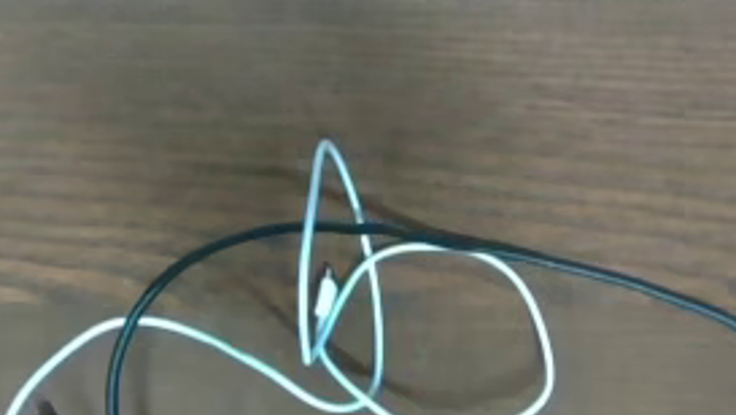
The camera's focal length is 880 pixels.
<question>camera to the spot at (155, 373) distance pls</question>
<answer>approx. 36.8 cm</answer>
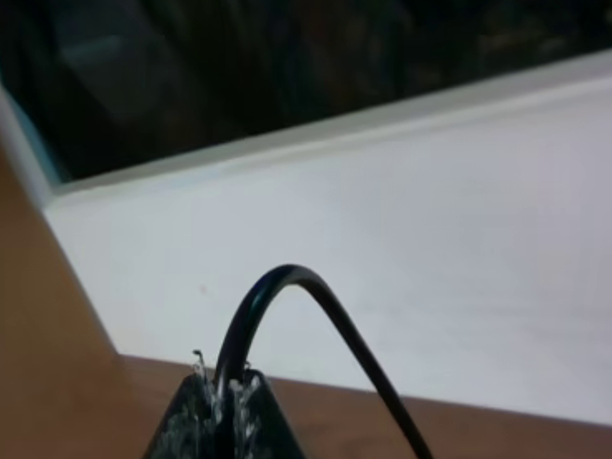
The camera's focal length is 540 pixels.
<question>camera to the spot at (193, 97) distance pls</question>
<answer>approx. 78.8 cm</answer>
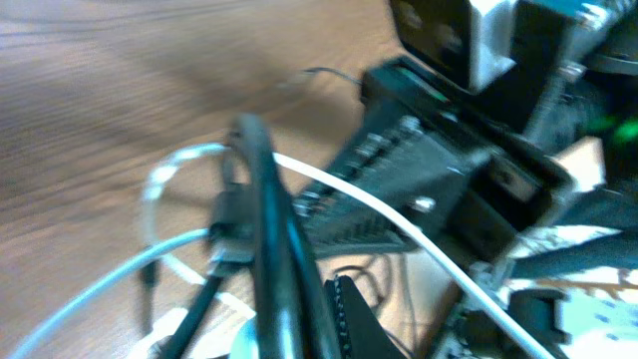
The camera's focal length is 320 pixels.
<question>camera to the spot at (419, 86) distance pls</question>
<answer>approx. 14.9 cm</answer>
